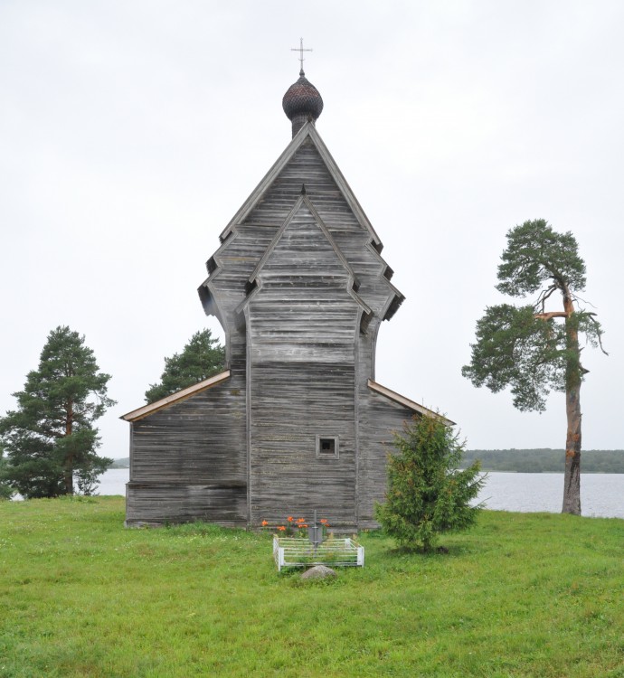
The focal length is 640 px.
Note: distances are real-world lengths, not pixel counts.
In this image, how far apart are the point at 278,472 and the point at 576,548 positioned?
8.47m

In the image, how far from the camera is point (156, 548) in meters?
16.4

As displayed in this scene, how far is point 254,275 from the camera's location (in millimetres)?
20344

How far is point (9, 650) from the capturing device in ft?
29.9

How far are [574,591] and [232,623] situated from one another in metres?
5.61

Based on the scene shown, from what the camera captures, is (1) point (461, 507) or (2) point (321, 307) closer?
(1) point (461, 507)

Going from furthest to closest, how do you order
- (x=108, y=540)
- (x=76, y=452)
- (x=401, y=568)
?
(x=76, y=452), (x=108, y=540), (x=401, y=568)

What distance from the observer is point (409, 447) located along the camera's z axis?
16031mm

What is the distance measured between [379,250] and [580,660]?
17713 millimetres

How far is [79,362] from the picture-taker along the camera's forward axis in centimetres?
4253

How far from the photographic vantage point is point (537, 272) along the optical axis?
27.1m

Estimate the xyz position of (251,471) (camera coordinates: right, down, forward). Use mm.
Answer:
(-1819, 4006, 19484)

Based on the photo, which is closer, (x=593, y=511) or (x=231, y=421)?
(x=231, y=421)

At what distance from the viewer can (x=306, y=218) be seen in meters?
20.8

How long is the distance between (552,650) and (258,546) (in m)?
9.80

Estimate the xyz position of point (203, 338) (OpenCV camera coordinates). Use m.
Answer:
(-8.23, -0.03, 49.06)

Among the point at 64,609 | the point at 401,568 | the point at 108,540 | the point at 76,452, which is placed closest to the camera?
the point at 64,609

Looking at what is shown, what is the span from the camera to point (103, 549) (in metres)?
16.3

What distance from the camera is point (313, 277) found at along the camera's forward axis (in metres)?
20.3

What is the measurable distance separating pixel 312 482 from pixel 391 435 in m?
2.97

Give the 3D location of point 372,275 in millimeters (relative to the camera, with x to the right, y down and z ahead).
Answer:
(2145, -2274, 22984)

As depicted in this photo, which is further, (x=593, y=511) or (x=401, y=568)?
(x=593, y=511)

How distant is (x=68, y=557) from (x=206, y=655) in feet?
26.0
